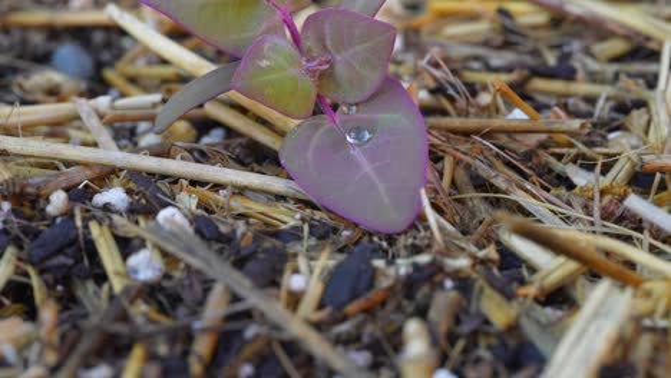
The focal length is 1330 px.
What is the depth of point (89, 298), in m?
0.21
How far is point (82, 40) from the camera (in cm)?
32.7
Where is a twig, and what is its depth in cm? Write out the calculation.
Position in the image: (506, 125)
Edge pixels: (426, 123), (587, 126)
Span in the image = √((587 − 426)² + (126 − 123)²) = 161 px
Real span ≈ 3.0 cm
Distance from the camera = focal length × real span / span in the image = 1330 × 3.0 / 161 = 24.8 cm
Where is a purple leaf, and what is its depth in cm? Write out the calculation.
Position in the image: (364, 161)
Edge pixels: (287, 169), (427, 152)
Span in the image = √((427 − 287)² + (169 − 152)²) = 141 px
Real span ≈ 2.4 cm
Distance from the camera = focal length × real span / span in the image = 1330 × 2.4 / 141 = 22.6 cm
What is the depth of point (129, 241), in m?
0.22
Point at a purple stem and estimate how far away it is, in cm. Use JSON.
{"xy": [330, 113], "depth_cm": 23.3}
